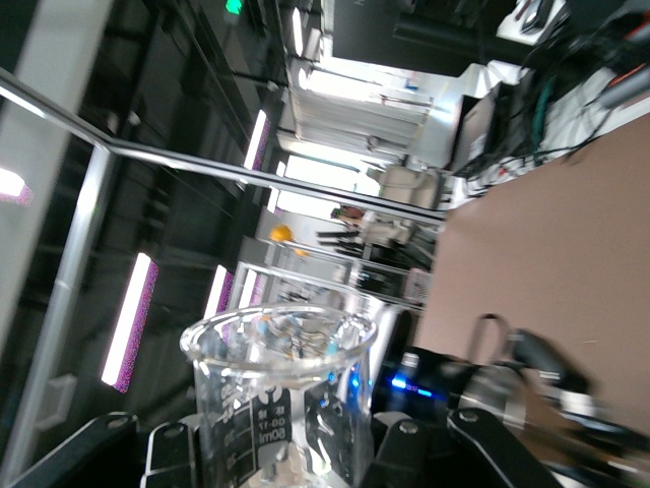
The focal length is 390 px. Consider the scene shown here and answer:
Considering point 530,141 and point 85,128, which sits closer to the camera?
point 530,141

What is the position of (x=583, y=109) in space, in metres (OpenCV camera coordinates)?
(0.412, -0.219, 0.626)

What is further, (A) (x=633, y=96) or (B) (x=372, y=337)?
(A) (x=633, y=96)

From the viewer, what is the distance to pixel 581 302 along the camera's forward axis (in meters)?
0.519

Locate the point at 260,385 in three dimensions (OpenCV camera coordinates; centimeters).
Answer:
(-1.5, 3.2, 8.9)

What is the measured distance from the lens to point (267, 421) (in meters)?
0.090

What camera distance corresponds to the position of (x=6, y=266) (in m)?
2.182

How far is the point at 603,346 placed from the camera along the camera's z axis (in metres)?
0.461

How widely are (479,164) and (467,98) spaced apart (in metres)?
0.318

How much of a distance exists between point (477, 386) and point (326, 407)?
237 millimetres

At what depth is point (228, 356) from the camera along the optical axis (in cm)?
11.4

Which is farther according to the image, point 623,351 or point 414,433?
point 623,351

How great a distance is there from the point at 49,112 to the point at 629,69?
3.932ft

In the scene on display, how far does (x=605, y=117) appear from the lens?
0.564 m

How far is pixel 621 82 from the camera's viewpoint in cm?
51.3

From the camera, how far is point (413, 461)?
95mm

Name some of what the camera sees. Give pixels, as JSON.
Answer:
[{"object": "glass cup", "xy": [277, 393]}]
